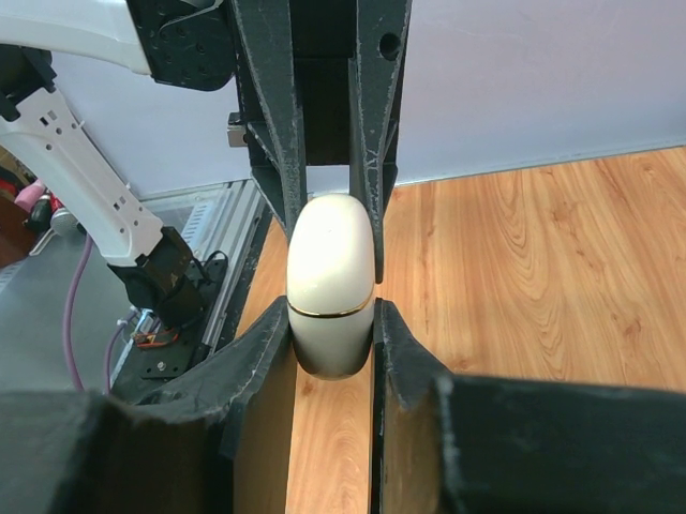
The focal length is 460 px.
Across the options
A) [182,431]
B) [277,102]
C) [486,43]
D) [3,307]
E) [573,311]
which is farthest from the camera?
[3,307]

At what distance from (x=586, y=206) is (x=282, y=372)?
60.3 cm

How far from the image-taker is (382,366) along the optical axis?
0.296 feet

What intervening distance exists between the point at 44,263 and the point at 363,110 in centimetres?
89.6

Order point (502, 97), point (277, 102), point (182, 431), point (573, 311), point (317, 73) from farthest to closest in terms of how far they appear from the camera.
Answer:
point (502, 97)
point (573, 311)
point (317, 73)
point (277, 102)
point (182, 431)

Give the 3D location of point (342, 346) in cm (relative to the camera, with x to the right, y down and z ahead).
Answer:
(0.0, 2.2, 11.4)

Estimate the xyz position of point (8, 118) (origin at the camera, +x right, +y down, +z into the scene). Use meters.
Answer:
(-0.287, -0.119, 0.391)

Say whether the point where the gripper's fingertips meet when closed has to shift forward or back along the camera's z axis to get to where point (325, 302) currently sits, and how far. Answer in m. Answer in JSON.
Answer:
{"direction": "back", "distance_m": 0.041}

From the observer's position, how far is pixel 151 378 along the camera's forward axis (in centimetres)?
58.8

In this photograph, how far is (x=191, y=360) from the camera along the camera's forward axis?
0.59 m

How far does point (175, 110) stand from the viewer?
77.4 centimetres

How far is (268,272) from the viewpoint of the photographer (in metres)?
0.68

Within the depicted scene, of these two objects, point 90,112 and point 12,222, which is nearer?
point 90,112

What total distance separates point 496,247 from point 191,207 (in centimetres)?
54.8

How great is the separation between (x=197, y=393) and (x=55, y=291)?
2.789 feet

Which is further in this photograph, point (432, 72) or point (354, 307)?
point (432, 72)

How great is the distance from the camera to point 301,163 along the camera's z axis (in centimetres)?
15.6

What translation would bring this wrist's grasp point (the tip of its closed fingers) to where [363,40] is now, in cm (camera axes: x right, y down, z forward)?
(1.2, -9.2, 0.7)

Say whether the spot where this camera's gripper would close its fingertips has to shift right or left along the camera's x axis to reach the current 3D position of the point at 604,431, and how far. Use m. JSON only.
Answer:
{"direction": "right", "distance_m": 0.022}

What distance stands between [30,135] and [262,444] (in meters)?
0.45

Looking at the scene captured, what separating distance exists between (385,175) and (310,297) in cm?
9.8

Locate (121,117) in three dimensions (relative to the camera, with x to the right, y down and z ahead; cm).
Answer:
(-38.4, -24.3, 79.5)

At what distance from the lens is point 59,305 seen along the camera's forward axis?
0.75 m

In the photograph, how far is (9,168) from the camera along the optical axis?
3.203ft

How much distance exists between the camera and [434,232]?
0.64 meters

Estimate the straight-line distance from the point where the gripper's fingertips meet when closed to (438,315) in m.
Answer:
0.42

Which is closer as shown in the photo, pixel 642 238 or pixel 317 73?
pixel 317 73
